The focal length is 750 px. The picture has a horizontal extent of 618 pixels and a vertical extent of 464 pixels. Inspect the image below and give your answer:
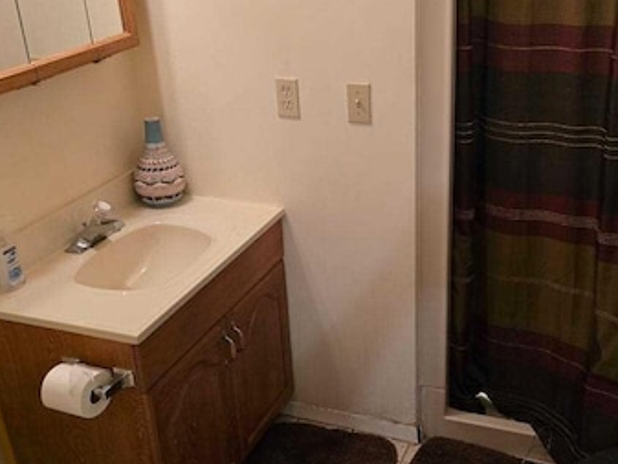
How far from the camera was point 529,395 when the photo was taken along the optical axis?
227cm

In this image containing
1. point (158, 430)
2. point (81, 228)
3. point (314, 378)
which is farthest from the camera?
point (314, 378)

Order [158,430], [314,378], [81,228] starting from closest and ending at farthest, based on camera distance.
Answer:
1. [158,430]
2. [81,228]
3. [314,378]

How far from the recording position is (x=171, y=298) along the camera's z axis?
1.78 m

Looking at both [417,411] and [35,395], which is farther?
[417,411]

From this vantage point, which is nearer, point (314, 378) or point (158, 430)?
point (158, 430)

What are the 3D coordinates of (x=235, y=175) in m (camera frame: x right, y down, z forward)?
(-0.21, -0.17, 2.27)

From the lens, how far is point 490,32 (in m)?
1.89

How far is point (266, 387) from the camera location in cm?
233

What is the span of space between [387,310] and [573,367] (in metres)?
0.57

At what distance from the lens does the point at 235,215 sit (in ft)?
7.30

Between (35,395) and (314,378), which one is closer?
(35,395)

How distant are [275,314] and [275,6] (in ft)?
2.95

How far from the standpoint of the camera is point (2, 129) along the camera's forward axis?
6.08 ft

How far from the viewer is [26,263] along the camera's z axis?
1951 mm

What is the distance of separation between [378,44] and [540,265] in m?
0.77

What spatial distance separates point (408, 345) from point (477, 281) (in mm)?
294

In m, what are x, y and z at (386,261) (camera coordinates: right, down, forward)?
(0.23, 0.09, 2.19)

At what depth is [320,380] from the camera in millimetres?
2475

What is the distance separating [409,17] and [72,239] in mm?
1064

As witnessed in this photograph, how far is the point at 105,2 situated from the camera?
2014mm

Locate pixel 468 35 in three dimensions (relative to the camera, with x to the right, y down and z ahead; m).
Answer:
(0.41, -0.51, 1.90)

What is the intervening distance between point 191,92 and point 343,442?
3.90 ft
